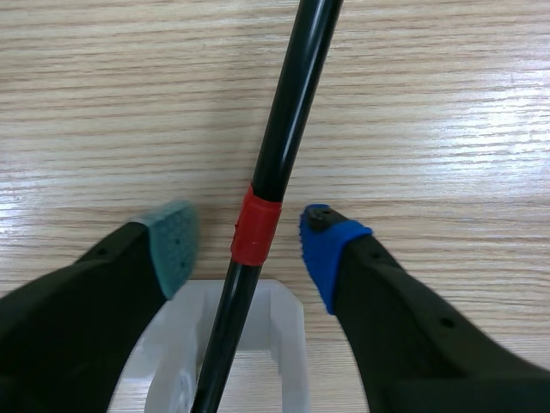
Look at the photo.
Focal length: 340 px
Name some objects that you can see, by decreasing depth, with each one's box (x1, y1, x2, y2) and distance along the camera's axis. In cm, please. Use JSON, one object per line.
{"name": "white plastic holder", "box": [120, 280, 310, 413], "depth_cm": 14.8}
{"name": "black rod", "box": [191, 0, 342, 413], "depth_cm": 7.5}

